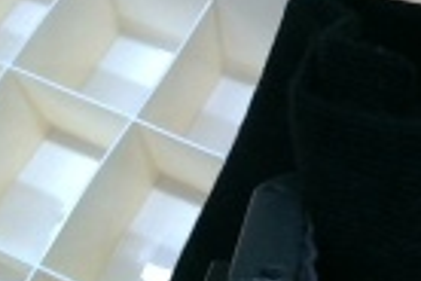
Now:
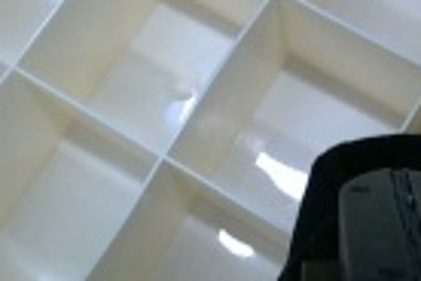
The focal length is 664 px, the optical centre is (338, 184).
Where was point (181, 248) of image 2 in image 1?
out of view
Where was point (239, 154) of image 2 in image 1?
[121, 265]
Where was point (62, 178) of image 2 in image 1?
out of view
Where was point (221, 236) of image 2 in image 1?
out of view
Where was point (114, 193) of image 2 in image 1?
out of view
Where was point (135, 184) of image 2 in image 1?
out of view
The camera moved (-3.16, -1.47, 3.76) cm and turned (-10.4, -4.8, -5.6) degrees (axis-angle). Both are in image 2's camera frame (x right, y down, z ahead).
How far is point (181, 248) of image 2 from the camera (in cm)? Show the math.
Match in image 1: out of view, so can't triangulate
Depth ≈ 23.4 cm
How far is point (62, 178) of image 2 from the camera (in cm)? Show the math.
Match in image 1: out of view, so can't triangulate
Depth ≈ 24.2 cm
